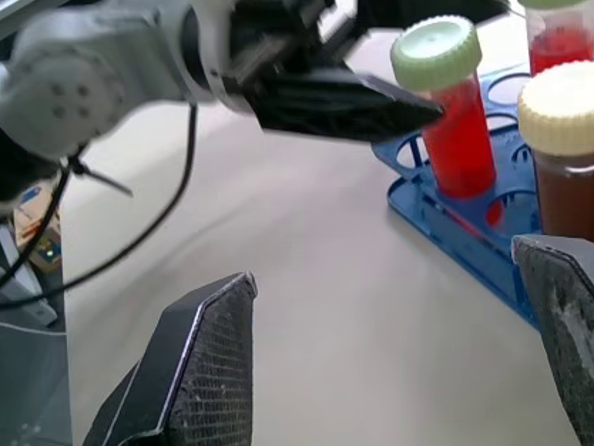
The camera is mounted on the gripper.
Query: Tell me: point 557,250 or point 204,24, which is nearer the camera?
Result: point 557,250
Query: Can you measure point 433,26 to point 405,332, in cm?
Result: 14.1 centimetres
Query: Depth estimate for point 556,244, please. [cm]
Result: 8.5 centimetres
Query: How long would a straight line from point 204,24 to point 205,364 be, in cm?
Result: 21.0 centimetres
